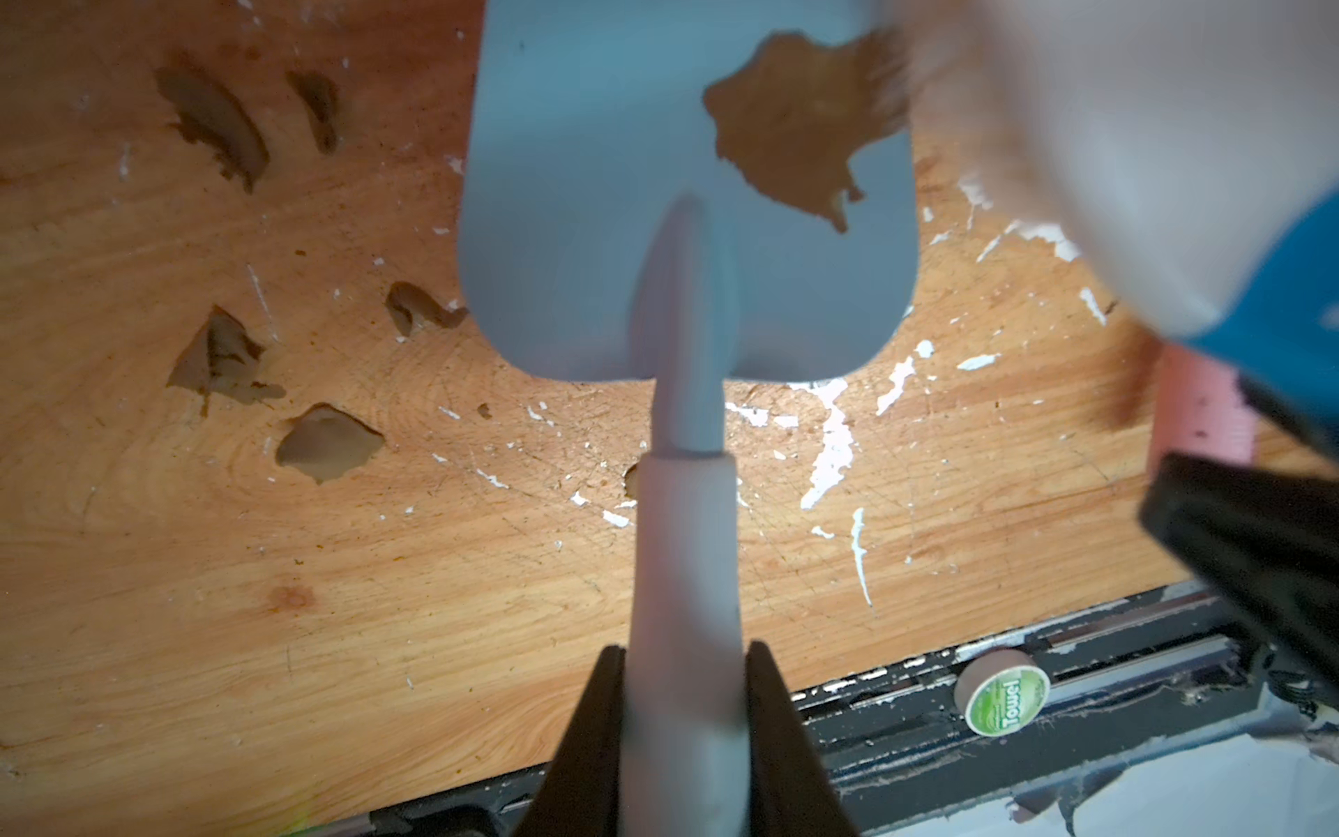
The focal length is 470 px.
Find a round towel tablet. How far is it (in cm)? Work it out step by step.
Location: (1005, 691)
Edge pixels: (967, 725), (1033, 660)
Span in the image = √((1033 − 967)² + (725 − 660)²) = 93 px
Physical span ≈ 4.5 cm
Depth = focal length × physical span / span in the image = 470 × 4.5 / 93 = 22.7 cm
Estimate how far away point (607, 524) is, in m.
0.18
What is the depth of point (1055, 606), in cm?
22.9
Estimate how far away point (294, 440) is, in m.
0.15
